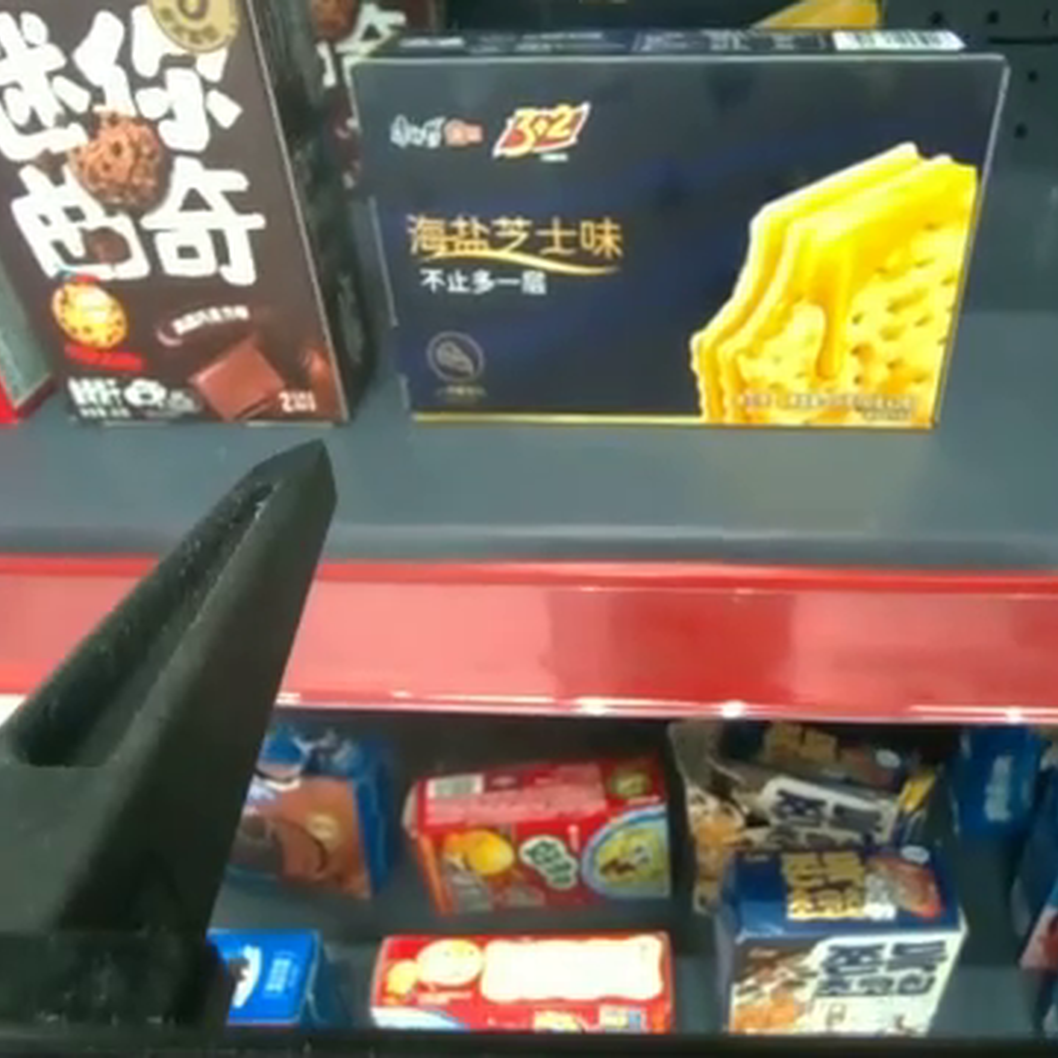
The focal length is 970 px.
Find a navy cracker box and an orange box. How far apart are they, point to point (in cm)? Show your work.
Navy cracker box: pixel (677, 201), depth ≈ 24.9 cm
Orange box: pixel (542, 836), depth ≈ 56.9 cm
Difference across the image ≈ 26.7 cm
Depth difference = 56.9 - 24.9 = 32.0 cm
Distance = √(difference across the image² + depth difference²) = √(26.7² + 32.0²) = 41.7 cm
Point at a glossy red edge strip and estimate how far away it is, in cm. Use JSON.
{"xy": [474, 636], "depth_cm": 25.0}
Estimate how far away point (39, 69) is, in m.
0.231
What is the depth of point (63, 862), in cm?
7.0
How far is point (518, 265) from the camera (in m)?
0.264
